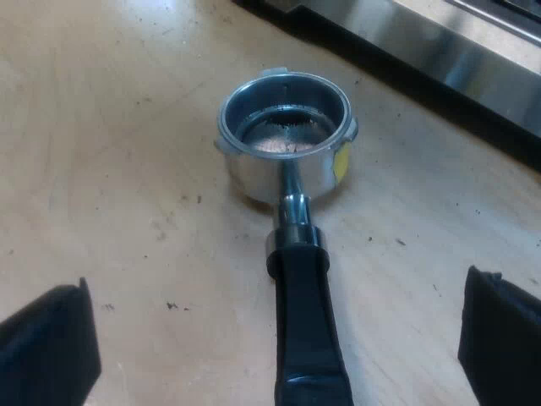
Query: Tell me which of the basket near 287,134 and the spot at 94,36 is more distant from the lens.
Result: The spot at 94,36, it's more distant.
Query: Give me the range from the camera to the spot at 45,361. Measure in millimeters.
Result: Somewhere near 84 millimeters.
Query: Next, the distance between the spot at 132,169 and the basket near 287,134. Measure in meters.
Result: They're about 0.081 meters apart.
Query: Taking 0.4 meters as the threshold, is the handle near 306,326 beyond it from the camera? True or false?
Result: False
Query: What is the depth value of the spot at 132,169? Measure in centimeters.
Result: Somewhere near 26.2 centimeters.
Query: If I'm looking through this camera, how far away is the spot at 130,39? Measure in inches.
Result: 12.7 inches, roughly.
